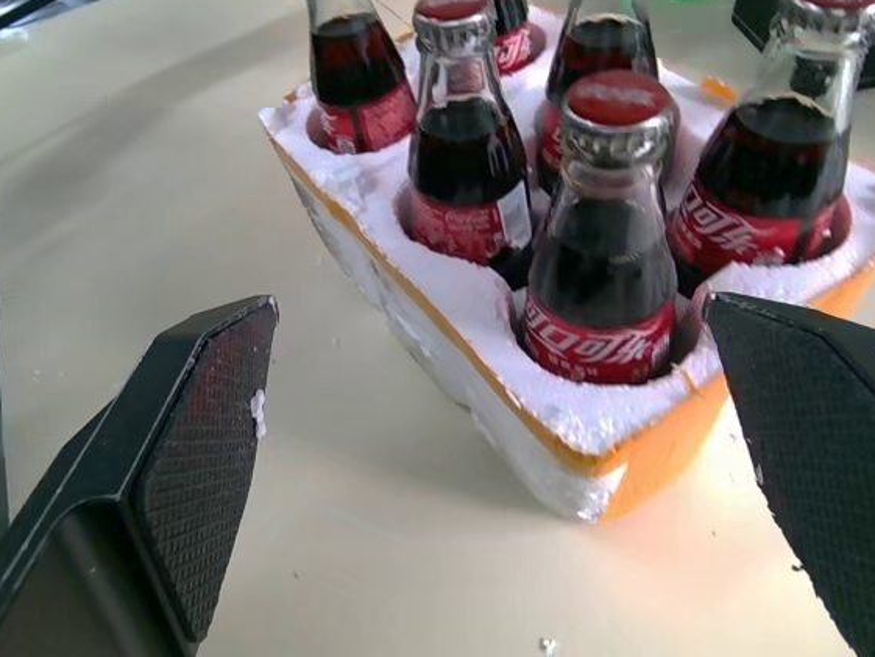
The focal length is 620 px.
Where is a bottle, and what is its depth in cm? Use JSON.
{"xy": [758, 205], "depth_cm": 20.6}
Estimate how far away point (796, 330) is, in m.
0.08
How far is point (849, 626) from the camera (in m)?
0.07
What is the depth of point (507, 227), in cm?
24.4
